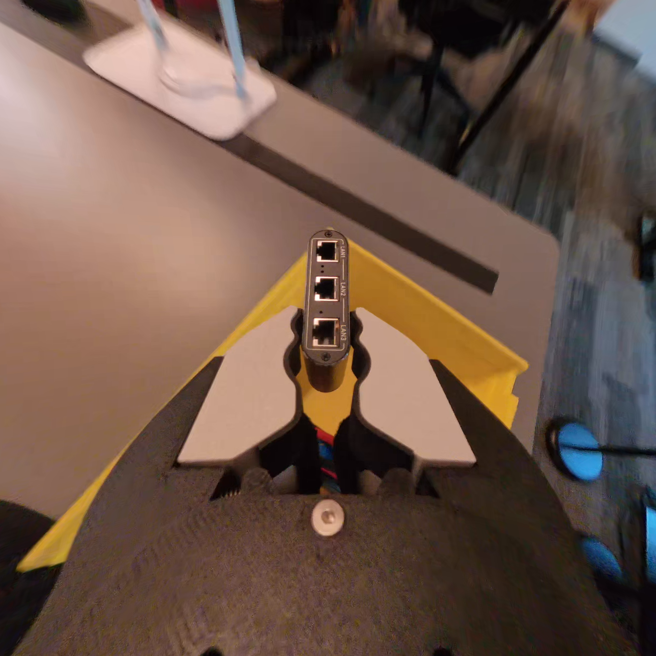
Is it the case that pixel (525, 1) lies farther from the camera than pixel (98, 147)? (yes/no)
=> yes
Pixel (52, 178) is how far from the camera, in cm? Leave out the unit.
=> 31.7
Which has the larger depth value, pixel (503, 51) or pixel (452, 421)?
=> pixel (503, 51)
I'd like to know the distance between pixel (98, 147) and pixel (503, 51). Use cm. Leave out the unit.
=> 335.0
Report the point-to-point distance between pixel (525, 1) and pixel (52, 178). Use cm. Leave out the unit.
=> 155.8
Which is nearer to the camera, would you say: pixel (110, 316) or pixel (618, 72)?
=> pixel (110, 316)
